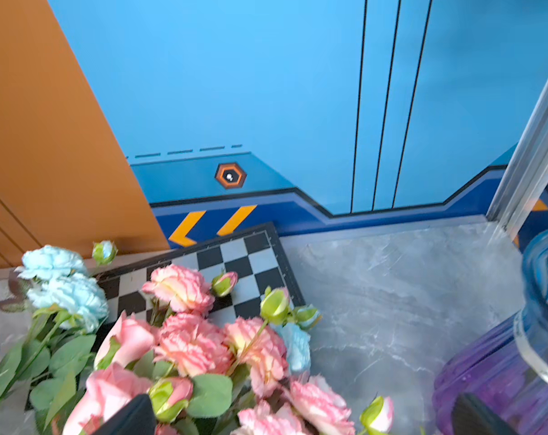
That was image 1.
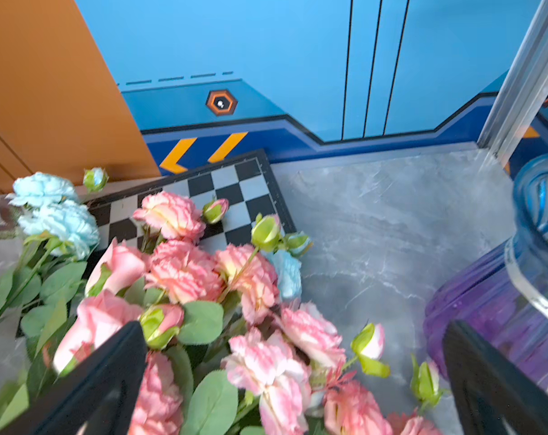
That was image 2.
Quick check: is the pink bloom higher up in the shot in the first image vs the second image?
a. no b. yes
a. no

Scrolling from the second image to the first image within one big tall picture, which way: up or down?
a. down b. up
b. up

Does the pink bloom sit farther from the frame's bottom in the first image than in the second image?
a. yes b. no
b. no

